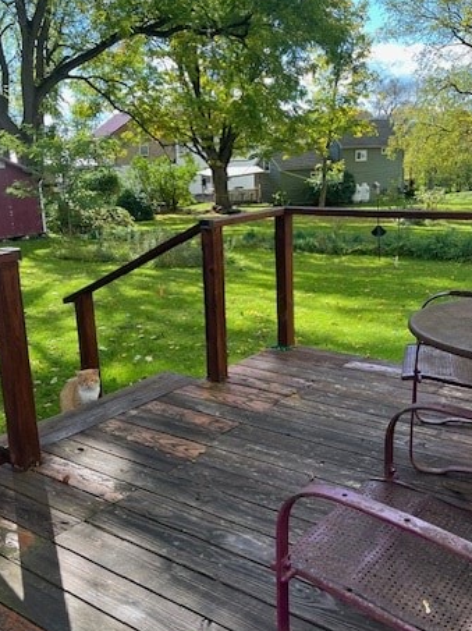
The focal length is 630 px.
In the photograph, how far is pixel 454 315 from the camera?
2.31m

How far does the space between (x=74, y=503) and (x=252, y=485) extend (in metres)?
0.70

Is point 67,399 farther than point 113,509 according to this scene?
Yes

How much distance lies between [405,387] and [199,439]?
128 cm

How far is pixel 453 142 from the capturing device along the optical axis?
17.9m

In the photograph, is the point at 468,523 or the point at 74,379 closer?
the point at 468,523

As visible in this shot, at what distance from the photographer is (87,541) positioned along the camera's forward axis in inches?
84.7

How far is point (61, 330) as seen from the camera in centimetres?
692

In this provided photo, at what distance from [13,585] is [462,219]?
3025 millimetres

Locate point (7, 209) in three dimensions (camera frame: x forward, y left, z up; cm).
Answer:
(1558, 565, 261)

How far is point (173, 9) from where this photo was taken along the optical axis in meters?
12.4

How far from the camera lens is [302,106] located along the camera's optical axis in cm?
1623

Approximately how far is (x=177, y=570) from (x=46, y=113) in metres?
17.2

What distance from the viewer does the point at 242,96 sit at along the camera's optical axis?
15121mm

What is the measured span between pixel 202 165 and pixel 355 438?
3034cm

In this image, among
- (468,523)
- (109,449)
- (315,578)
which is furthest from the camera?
(109,449)

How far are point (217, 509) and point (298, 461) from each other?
500mm

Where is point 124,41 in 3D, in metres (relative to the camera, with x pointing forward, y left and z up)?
(15.23, 2.67, 6.56)

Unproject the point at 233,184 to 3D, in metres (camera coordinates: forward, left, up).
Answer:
(34.52, 0.15, 7.15)

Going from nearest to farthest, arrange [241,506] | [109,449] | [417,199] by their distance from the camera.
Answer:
[241,506], [109,449], [417,199]

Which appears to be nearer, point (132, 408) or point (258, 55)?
point (132, 408)

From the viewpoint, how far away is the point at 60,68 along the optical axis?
14752mm

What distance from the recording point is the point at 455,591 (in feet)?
4.35
